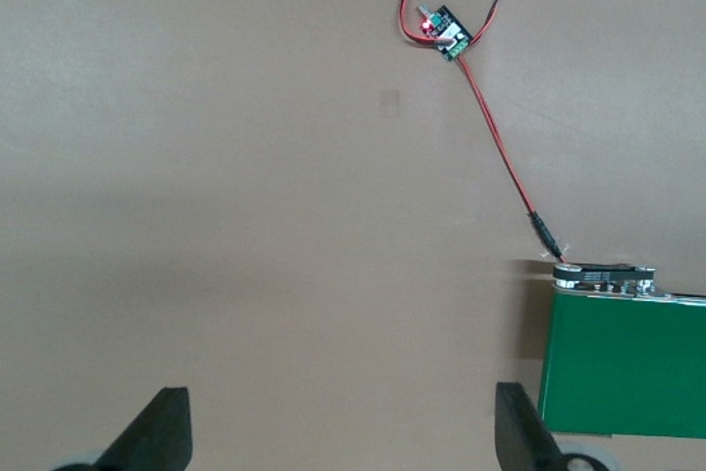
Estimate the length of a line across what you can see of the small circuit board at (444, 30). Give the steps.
True size ≈ 6.5 cm
Edges: (422, 5), (462, 52)
Apparent size = √((462 − 422)² + (52 − 5)²) = 62 px
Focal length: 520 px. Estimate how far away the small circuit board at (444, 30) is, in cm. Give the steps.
Distance = focal length × true size / apparent size = 520 × 6.5 / 62 = 54.5 cm
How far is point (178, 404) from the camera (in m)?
0.142
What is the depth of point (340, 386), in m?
0.597
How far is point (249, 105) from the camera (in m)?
0.552
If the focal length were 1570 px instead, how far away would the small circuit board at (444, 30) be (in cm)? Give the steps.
Distance = focal length × true size / apparent size = 1570 × 6.5 / 62 = 164.6 cm
